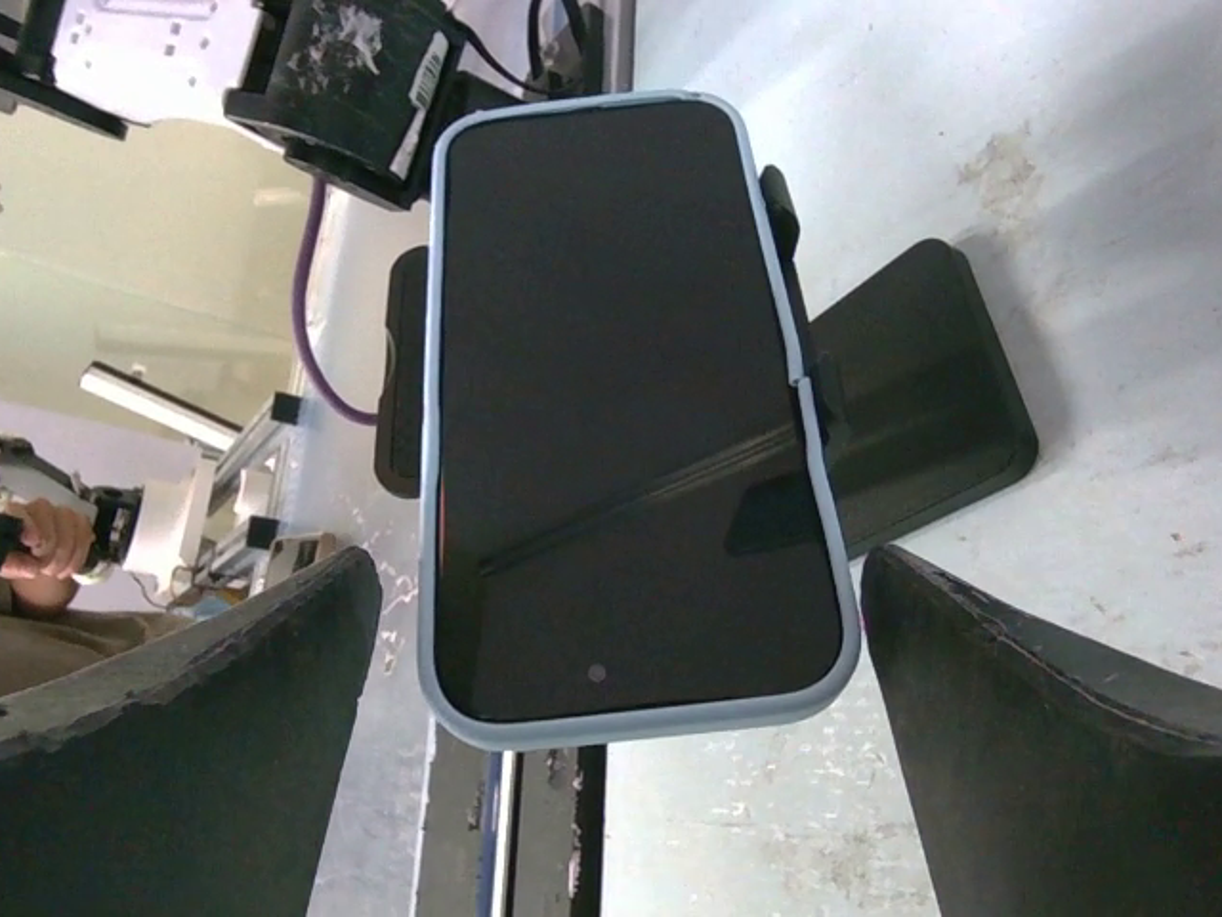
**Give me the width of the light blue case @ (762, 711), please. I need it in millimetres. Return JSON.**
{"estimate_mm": 75}

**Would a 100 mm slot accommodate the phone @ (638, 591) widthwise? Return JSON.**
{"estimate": true}

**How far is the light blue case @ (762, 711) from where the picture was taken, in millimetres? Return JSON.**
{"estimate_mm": 132}

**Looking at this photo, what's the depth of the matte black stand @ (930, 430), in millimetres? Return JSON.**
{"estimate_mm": 199}

